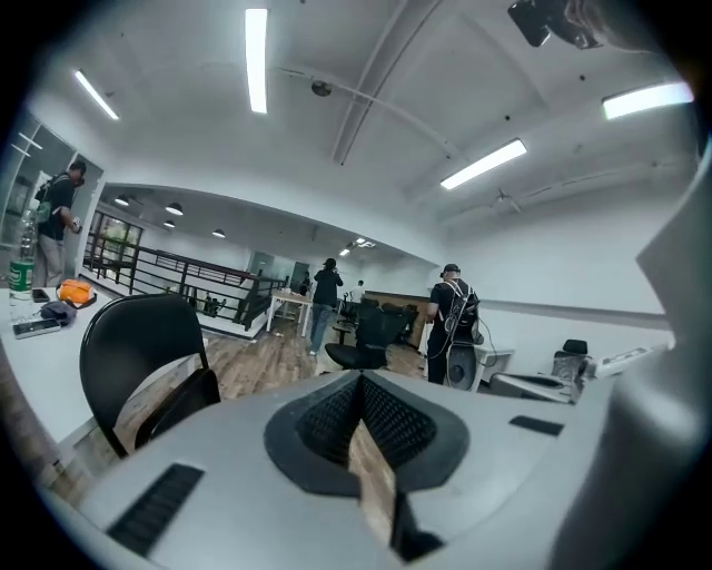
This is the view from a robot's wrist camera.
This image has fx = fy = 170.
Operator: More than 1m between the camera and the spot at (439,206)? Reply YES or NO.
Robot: YES
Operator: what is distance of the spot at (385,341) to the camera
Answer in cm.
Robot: 187.4cm
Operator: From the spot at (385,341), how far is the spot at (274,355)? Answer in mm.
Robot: 1579mm
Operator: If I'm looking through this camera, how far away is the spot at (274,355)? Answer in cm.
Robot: 215.9cm
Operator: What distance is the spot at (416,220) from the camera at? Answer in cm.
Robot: 352.6cm
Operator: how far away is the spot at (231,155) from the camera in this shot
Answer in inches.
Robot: 88.7in
